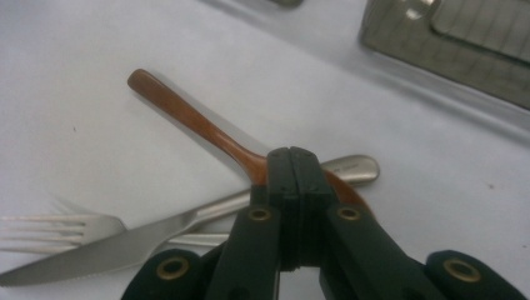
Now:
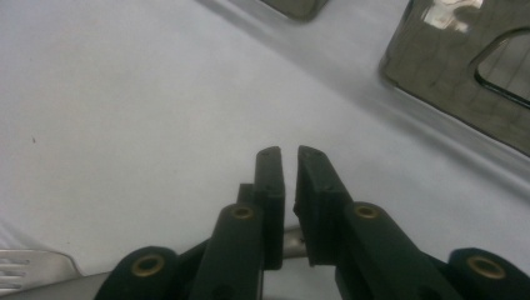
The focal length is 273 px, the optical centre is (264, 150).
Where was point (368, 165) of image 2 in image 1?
[357, 116]
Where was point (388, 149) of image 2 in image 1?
[372, 102]
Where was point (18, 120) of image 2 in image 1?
[59, 115]
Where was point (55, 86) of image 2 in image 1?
[87, 83]
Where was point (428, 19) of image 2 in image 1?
out of view
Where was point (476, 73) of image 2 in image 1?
[432, 28]
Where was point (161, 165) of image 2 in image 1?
[185, 136]
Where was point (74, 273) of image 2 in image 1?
[122, 229]
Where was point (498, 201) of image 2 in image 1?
[466, 133]
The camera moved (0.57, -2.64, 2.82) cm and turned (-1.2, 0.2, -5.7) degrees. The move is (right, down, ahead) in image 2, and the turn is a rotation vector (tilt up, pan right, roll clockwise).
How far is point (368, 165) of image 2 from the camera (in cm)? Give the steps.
In image 1: (357, 116)
Lens distortion: small
Corrected for the turn = (357, 116) rotated by (1.2, -0.2, 5.7) degrees = (359, 120)
Disparity in y = 120 - 165 = -45 px
Pixels from centre = 120 - 150 = -30 px
Depth = (focal length · move down - pixels from centre · move ahead) / disparity = (273 · (-2.64) - (-30) · 2.82) / (-45) = (-720.72 - (-84.6)) / (-45) = -636.12 / (-45) = 14.1 cm
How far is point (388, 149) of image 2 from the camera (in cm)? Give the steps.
In image 1: (372, 102)
Lens distortion: small
Corrected for the turn = (372, 102) rotated by (1.2, -0.2, 5.7) degrees = (376, 107)
Disparity in y = 107 - 149 = -42 px
Pixels from centre = 107 - 150 = -43 px
Depth = (focal length · move down - pixels from centre · move ahead) / disparity = (273 · (-2.64) - (-43) · 2.82) / (-42) = (-720.72 - (-121.26)) / (-42) = -599.46 / (-42) = 14.3 cm
